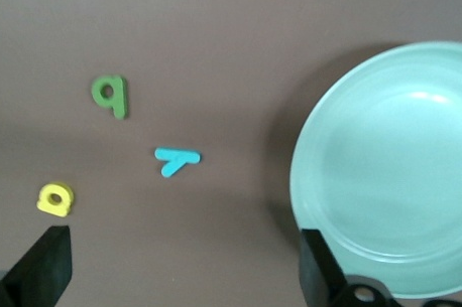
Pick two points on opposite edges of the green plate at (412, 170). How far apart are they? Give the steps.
Actual size ≈ 20.0 cm
Opposite edges: (412, 44), (412, 297)
Apparent size = 297 - 44 = 253 px
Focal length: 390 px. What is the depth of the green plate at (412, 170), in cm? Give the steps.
Distance = focal length * actual size / apparent size = 390 * 20.0 / 253 = 30.8 cm
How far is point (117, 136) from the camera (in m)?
0.311
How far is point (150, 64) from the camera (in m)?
0.303
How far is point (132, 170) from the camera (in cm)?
31.5
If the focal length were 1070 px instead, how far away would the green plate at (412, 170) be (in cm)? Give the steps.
Distance = focal length * actual size / apparent size = 1070 * 20.0 / 253 = 84.6 cm
